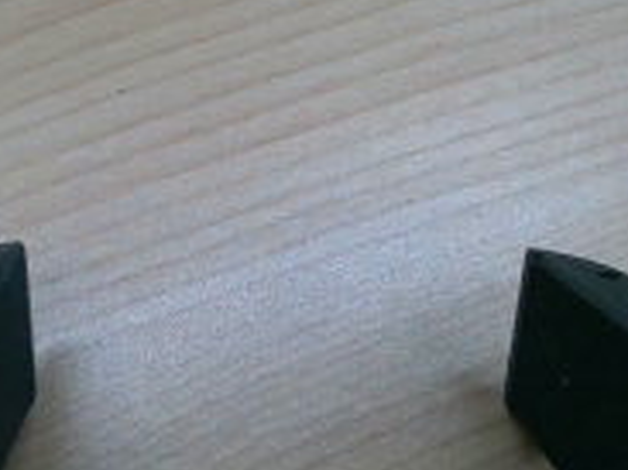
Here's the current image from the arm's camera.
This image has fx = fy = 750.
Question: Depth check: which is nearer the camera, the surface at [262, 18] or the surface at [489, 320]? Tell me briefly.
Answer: The surface at [489, 320] sits closer.

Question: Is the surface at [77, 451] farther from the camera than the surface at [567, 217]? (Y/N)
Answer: N

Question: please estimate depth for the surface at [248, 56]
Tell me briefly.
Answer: It's about 141 millimeters away.

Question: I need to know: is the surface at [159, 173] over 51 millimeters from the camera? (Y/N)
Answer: Y

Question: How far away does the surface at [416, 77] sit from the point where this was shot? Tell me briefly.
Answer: Its depth is about 144 millimeters.

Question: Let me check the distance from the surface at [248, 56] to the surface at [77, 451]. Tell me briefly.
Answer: The distance is about 78 millimeters.

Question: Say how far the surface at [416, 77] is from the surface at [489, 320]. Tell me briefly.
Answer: Close to 50 millimeters.

